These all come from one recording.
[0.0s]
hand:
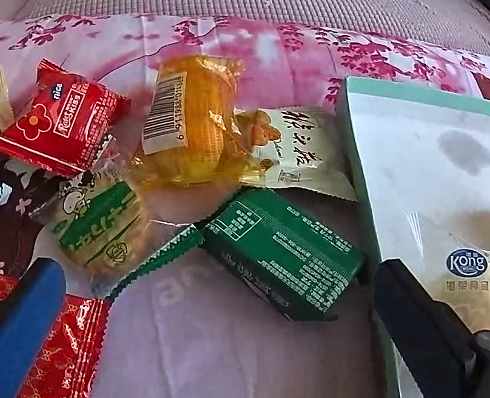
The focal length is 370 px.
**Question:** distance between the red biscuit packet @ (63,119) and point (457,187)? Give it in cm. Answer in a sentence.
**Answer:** In the real scene, the red biscuit packet @ (63,119) and point (457,187) are separated by 25.6 cm, point to point.

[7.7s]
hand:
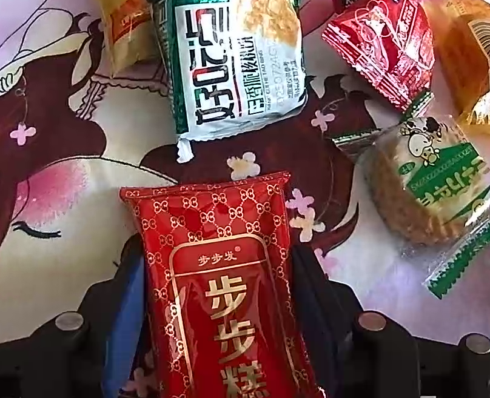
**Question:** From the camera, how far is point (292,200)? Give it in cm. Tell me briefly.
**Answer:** The scene depth at point (292,200) is 14.2 cm.

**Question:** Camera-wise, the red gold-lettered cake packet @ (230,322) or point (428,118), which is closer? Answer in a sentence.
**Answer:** Between point (428,118) and the red gold-lettered cake packet @ (230,322), the nearer to the camera turns out to be the red gold-lettered cake packet @ (230,322).

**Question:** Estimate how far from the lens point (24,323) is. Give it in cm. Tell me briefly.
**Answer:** The distance between the lens and point (24,323) is 10.6 cm.

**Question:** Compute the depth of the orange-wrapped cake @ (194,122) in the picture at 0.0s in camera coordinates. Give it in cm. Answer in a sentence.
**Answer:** Looking through the camera, the orange-wrapped cake @ (194,122) in the picture at 0.0s is about 18.5 cm away.

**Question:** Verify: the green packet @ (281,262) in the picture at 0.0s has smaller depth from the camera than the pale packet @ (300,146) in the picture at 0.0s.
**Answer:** Yes

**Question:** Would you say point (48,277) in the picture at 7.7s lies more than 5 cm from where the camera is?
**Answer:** Yes

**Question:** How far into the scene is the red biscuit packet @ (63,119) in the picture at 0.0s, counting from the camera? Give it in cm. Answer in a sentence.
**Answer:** The photo places the red biscuit packet @ (63,119) in the picture at 0.0s at a depth of 18.5 cm.

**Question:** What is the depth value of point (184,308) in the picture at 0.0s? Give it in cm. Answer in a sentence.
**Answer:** The scene depth at point (184,308) in the picture at 0.0s is 16.9 cm.

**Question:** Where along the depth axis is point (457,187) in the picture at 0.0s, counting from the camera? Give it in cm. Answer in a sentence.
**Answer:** Seen from the camera, point (457,187) in the picture at 0.0s lies at a depth of 23.2 cm.

